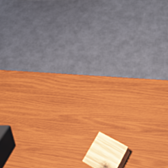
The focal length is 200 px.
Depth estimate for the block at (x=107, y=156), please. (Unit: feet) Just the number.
1.0

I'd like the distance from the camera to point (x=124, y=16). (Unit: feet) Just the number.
5.3

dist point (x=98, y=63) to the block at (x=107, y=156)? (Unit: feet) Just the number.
3.8

